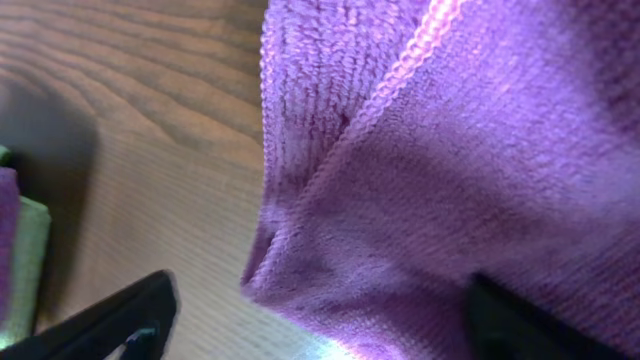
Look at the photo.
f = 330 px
Question: which direction should the robot hand go, and how much, to face the purple cloth at (452, 151) straight on
(in mm)
Answer: 31 to the right / 46 up

Question: In this picture, how far from the camera is the purple cloth at (452, 151) (mm)? Digits only.
Answer: 74

